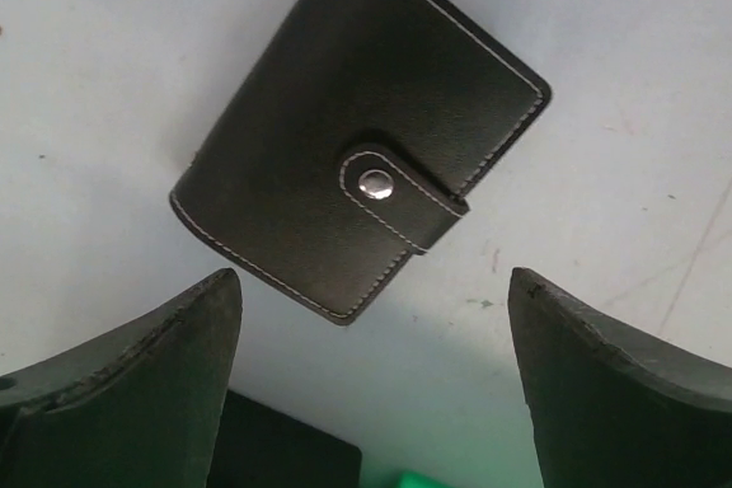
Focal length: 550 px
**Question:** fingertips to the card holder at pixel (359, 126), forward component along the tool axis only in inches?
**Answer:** 1.5 in

